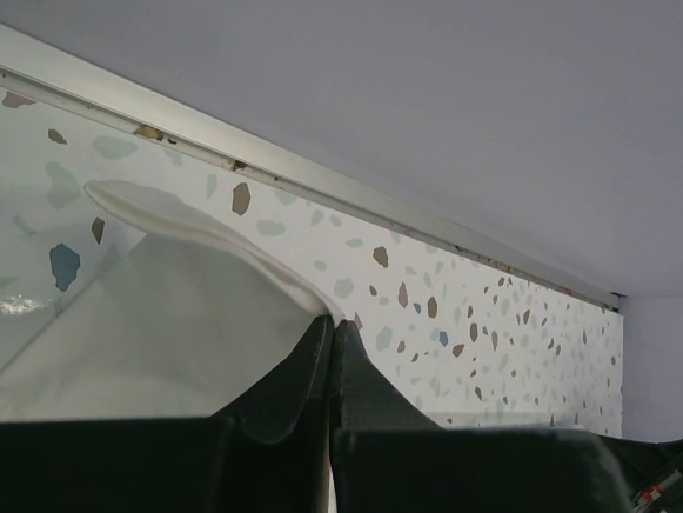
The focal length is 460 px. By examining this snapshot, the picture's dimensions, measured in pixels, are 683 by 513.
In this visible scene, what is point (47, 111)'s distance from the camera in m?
0.220

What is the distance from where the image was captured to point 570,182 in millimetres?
304

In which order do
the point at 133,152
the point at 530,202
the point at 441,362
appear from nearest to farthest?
the point at 133,152, the point at 530,202, the point at 441,362

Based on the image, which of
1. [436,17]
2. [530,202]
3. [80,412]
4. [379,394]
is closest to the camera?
[379,394]

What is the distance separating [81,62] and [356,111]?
0.143 metres

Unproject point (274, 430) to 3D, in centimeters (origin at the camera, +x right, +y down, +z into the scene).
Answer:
(-1.0, 2.5, 6.6)

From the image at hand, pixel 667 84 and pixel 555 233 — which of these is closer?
pixel 667 84

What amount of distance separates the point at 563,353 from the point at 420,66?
0.503 meters

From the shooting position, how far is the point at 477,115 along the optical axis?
236 millimetres

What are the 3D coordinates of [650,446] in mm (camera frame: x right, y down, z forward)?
(348, 214, 499)

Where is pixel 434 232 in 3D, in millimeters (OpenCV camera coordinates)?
(85, -22, 418)

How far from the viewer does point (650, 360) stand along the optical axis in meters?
0.742

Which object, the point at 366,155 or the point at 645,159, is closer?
the point at 645,159

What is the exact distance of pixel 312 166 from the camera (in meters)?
0.328

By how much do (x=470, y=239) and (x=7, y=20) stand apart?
0.384m

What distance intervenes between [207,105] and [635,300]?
2.634ft

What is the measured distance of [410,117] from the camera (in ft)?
0.814

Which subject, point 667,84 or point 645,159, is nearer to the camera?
point 667,84

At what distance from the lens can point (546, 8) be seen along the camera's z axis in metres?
0.156

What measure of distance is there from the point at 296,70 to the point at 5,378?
0.622ft

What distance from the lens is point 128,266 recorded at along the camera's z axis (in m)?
0.233

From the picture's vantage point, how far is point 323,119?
0.266 metres
